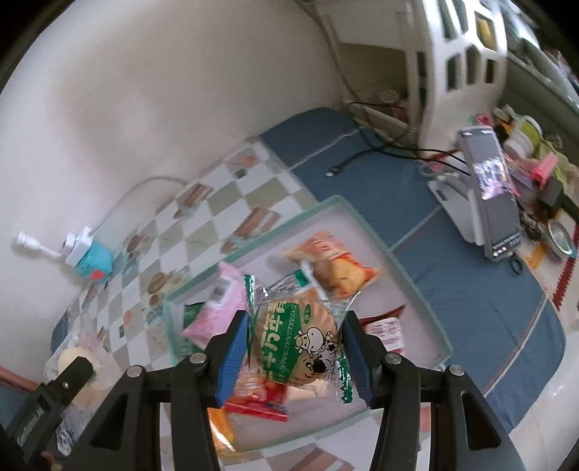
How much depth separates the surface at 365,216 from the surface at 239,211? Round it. 3 inches.
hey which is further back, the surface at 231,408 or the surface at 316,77 The surface at 316,77.
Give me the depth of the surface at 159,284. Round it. 14 inches.
